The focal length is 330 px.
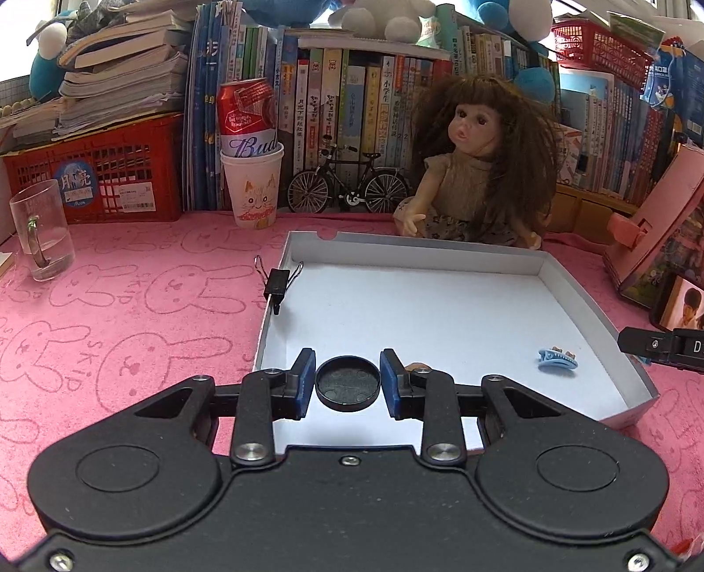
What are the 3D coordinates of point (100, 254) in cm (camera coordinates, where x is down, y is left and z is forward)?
(-2.7, 30.5, 31.7)

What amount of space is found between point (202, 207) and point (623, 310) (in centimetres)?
59.5

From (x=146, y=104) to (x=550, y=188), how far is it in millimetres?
506

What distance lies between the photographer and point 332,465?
56 mm

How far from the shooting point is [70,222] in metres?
0.38

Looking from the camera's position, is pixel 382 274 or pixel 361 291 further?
pixel 382 274

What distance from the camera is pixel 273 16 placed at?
1.142ft

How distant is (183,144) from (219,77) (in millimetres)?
103

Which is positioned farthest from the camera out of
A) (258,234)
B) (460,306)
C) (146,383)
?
(258,234)

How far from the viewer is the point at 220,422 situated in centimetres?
17.3

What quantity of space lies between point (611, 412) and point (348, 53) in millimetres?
498

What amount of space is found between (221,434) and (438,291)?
9.05 inches

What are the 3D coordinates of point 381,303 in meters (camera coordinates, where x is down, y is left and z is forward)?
(0.023, -0.027, 0.287)

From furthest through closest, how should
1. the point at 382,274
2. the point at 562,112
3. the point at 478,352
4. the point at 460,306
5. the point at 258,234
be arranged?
1. the point at 562,112
2. the point at 258,234
3. the point at 382,274
4. the point at 460,306
5. the point at 478,352

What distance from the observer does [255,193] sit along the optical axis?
365mm

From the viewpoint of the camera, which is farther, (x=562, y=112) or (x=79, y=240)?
(x=562, y=112)

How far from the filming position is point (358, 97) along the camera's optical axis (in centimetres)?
41.0

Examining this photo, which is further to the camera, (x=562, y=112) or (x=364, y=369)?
(x=562, y=112)

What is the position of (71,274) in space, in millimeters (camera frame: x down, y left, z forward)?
(-3, 318, 276)

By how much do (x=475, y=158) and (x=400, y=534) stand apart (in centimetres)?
38.3

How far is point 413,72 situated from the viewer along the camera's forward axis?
0.38 m

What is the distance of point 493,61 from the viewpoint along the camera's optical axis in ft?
1.29

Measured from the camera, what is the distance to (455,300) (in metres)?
0.30
